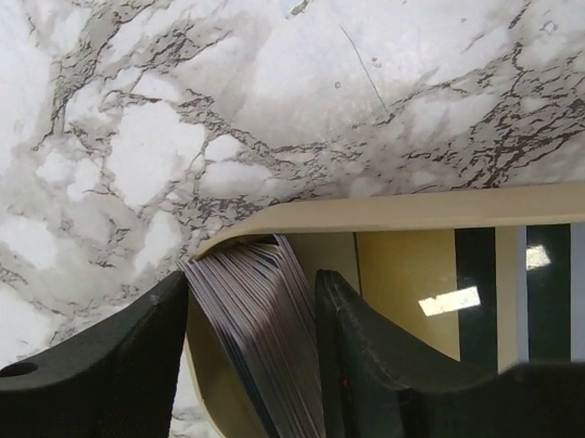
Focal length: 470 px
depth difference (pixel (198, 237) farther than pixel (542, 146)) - 5.9 cm
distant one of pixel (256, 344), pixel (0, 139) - Pixel (0, 139)
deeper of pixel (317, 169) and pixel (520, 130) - Pixel (317, 169)
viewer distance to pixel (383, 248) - 17.8 cm
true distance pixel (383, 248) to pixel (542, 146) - 6.3 cm
